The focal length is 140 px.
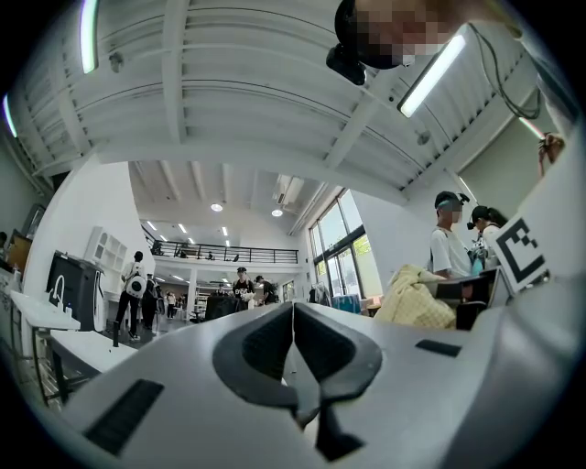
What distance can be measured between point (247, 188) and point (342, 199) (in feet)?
14.987

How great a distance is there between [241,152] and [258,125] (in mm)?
385

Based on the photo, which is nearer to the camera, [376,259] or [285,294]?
[376,259]

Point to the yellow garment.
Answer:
(412, 298)

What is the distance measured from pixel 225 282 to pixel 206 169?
5.912 meters

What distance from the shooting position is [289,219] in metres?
8.274

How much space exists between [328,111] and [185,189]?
7.904 m

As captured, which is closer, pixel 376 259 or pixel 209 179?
pixel 376 259

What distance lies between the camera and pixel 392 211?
9.227 ft

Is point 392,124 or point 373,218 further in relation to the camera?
point 373,218

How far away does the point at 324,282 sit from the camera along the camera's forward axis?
19.312 feet

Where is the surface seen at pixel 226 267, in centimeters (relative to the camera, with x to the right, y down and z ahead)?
(-329.8, 167.4, 642.2)

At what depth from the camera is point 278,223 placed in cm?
809.6

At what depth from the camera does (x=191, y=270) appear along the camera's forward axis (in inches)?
225.21

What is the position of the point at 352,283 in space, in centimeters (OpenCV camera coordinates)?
(204.3, 169.7, 432.0)

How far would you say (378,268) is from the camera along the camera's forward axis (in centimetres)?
307.8

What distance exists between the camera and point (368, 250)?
387.5 cm

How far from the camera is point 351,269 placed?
450.6cm
